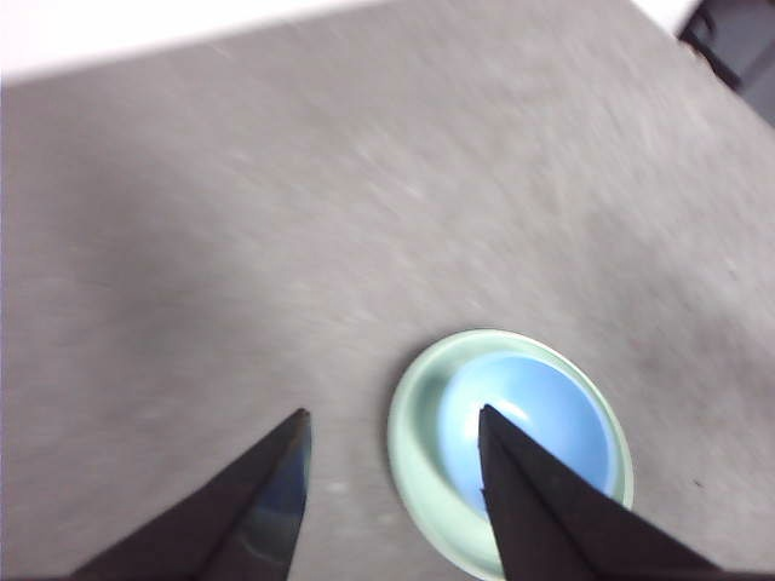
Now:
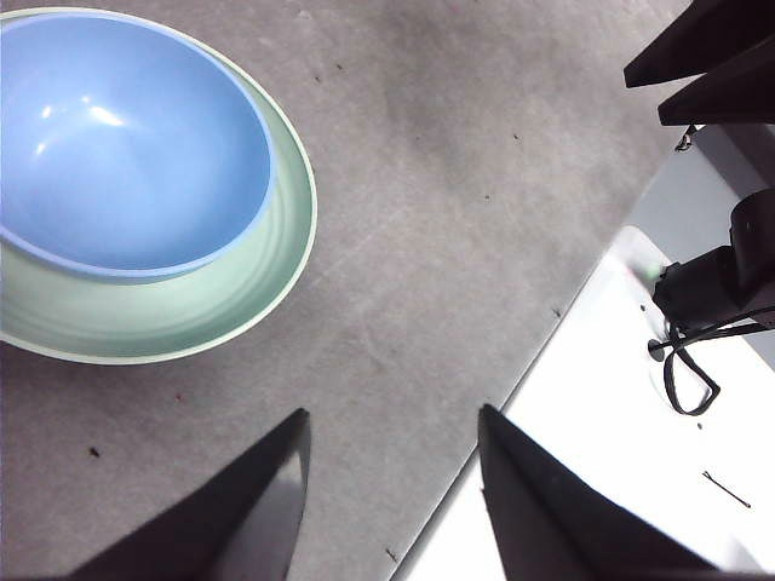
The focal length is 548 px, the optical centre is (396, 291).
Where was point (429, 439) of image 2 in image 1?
out of view
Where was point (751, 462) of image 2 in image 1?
out of view
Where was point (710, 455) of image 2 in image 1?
out of view
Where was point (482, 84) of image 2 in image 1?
[659, 424]
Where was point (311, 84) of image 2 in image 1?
hidden
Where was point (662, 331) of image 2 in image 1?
out of view
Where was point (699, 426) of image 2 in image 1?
out of view
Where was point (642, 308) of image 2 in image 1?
out of view
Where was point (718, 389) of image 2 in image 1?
out of view
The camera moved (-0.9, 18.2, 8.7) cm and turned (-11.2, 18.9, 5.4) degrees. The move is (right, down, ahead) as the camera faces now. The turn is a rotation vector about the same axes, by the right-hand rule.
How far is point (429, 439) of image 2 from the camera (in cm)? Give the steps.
Match in image 1: out of view, so can't triangulate
Depth ≈ 33.6 cm
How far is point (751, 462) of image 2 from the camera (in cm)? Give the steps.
Match in image 1: out of view, so can't triangulate
Depth ≈ 47.7 cm
